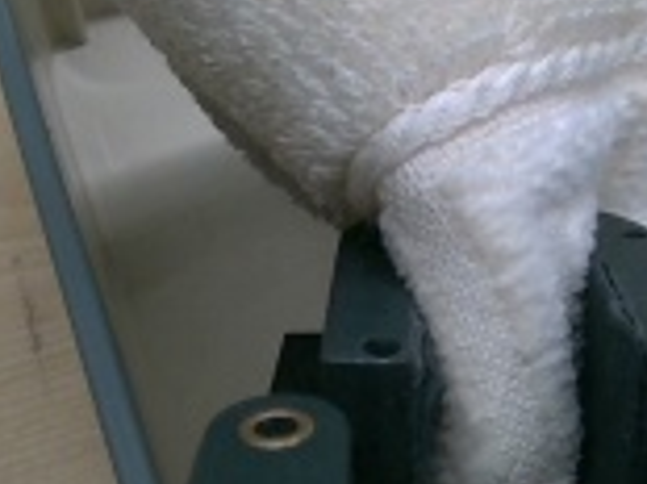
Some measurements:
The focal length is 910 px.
The image puts the spot at pixel (369, 365) at a depth of 0.08 metres.
Comparing how far the towel at (603, 2) and the spot at pixel (139, 43) are from the camera, the nearer is the towel at (603, 2).
The camera is separated from the spot at pixel (68, 127) by 0.26 metres.
The Euclidean distance from the spot at pixel (68, 127) to the towel at (603, 2) measures 0.20 metres.
The estimated depth of the spot at pixel (402, 198) from the camera is 0.09 metres.
